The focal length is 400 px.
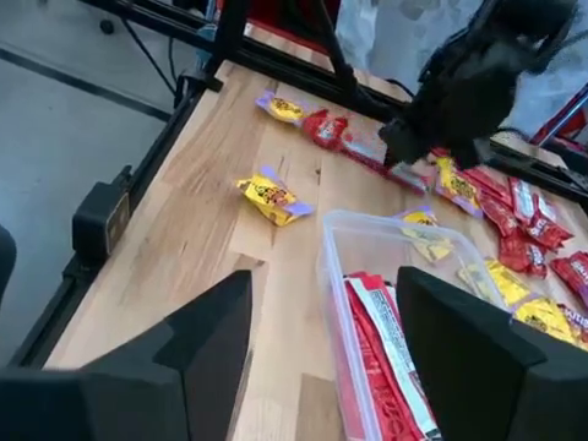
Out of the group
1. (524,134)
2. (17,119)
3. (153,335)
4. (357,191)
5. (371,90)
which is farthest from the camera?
(17,119)

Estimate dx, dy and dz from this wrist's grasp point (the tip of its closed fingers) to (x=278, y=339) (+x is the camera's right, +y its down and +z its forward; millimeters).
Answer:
(-23, 84, 232)

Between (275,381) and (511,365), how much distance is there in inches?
11.02

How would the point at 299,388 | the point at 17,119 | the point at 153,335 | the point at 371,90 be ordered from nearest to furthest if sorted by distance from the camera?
the point at 153,335, the point at 299,388, the point at 371,90, the point at 17,119

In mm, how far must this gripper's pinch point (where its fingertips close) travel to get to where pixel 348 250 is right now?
321

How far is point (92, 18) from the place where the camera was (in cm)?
217.4

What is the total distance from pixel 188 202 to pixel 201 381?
36.1cm

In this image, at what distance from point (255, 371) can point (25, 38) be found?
218.3cm

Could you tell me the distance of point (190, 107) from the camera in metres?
0.526

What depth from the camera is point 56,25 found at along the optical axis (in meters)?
2.005

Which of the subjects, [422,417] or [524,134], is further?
[524,134]

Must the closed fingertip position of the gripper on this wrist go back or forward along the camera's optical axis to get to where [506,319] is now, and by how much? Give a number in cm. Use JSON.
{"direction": "back", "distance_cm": 3.5}

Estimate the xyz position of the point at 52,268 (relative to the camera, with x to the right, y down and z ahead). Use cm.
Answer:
(-69.8, 14.0, 113.5)

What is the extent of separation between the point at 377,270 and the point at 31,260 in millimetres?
1091

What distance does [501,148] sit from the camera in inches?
31.22

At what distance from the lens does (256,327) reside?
342mm

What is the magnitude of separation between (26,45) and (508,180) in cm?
207.5

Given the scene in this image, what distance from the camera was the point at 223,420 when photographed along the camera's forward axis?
7.5cm

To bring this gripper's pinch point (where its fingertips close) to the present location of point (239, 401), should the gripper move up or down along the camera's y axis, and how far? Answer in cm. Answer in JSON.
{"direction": "down", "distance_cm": 11.6}

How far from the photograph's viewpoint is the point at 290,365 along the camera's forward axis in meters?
0.330

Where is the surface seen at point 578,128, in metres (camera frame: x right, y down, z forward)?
(1.869, -0.606, 2.592)

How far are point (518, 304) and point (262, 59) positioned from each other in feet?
1.714

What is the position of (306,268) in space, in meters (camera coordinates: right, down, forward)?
(0.013, 0.050, 0.409)

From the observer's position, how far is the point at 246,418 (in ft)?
0.948

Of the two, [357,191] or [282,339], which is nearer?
[282,339]

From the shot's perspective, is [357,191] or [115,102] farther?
[115,102]

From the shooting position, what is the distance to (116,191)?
1.057 feet
